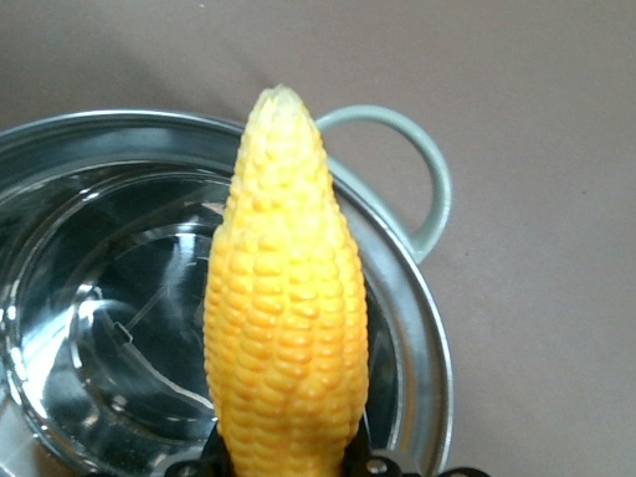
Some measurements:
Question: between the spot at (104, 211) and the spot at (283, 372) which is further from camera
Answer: The spot at (104, 211).

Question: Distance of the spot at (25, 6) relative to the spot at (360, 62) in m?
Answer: About 0.198 m.

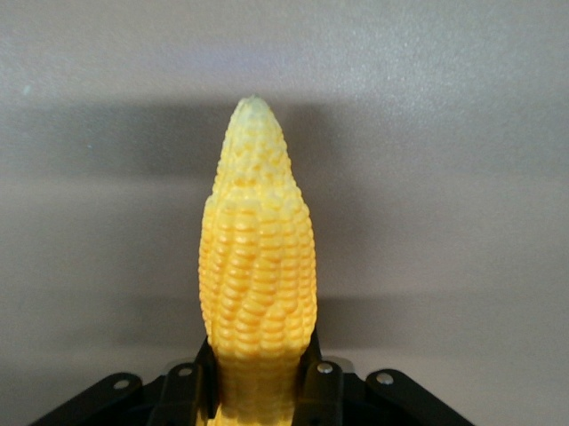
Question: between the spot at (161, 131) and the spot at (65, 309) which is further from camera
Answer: The spot at (65, 309).

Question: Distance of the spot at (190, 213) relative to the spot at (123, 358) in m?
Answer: About 0.088 m.

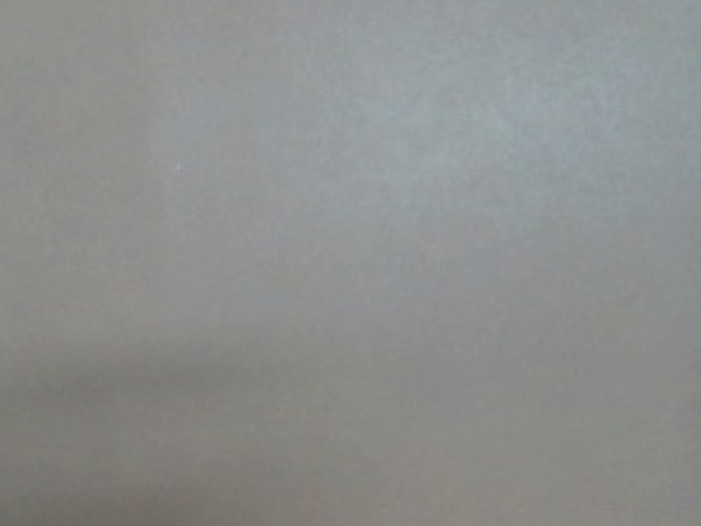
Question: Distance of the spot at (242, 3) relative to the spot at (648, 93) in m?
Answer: About 0.239 m.

